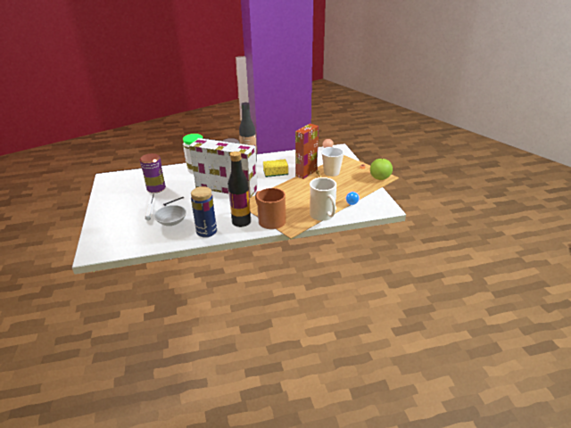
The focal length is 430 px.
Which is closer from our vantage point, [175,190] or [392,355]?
[175,190]

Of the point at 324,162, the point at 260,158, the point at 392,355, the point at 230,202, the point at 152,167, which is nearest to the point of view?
the point at 230,202

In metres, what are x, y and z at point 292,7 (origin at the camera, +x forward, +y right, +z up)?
(2.326, 0.036, 1.118)

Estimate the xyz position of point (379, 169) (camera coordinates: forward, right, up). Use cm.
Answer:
(147.3, 32.3, 15.1)

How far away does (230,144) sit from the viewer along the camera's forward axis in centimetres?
140.8

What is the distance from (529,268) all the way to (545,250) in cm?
23.2

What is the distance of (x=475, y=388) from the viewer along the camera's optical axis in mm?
1751

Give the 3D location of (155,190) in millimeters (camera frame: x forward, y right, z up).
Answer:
(1465, -443, 81)

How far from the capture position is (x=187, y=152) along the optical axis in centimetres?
153.1

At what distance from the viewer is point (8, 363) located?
1891 millimetres

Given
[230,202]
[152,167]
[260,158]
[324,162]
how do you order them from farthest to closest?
1. [260,158]
2. [324,162]
3. [152,167]
4. [230,202]

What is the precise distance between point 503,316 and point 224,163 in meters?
1.56

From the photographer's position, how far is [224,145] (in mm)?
1397

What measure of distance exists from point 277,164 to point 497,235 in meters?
1.71

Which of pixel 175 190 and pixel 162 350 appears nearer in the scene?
pixel 175 190

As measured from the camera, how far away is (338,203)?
54.89 inches

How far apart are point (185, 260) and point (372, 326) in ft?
3.62

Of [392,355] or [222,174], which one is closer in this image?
[222,174]

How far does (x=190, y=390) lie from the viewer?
69.40 inches

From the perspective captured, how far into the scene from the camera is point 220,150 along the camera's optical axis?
1.37 m

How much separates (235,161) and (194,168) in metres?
0.30

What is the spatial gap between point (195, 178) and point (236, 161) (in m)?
0.32

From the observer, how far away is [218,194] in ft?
4.79
